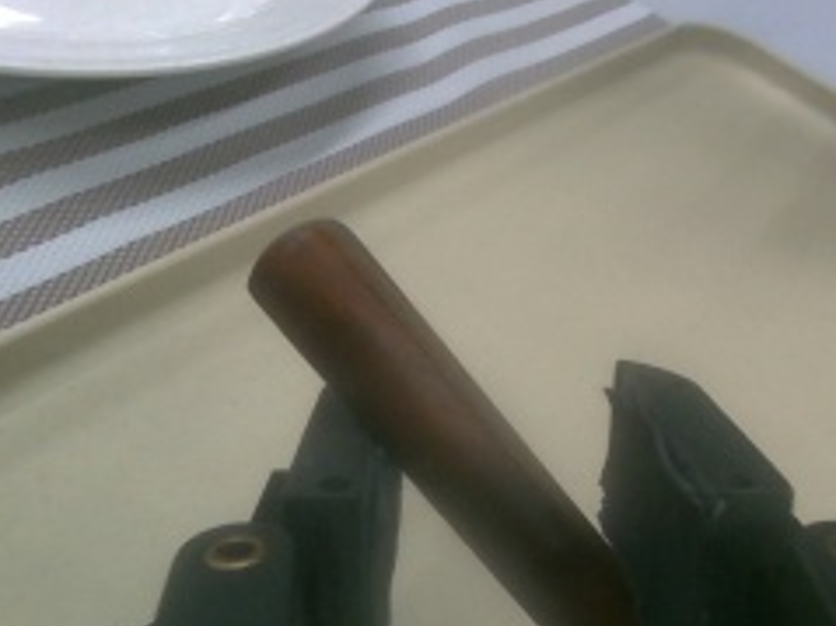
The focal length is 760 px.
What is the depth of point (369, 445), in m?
0.083
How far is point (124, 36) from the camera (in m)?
0.232
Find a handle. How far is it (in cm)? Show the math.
Pixel: (424, 382)
Edges: (482, 557), (560, 493)
Apparent size = sqrt((560 - 482)^2 + (557 - 493)^2) = 101 px
Real size ≈ 1.1 cm
Distance from the camera = focal length * real size / apparent size = 760 * 1.1 / 101 = 8.3 cm
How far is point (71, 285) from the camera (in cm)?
17.7
